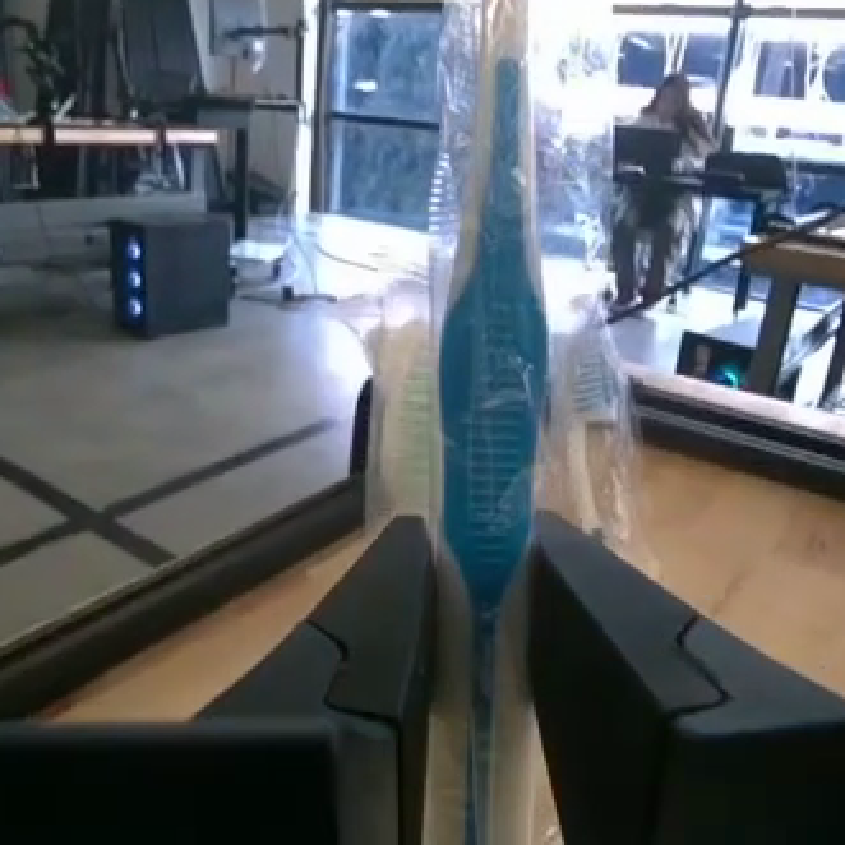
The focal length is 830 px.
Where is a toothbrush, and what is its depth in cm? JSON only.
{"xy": [491, 343], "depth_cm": 8.4}
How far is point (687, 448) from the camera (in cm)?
58.4
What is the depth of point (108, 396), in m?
2.868
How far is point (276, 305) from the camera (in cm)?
421.4
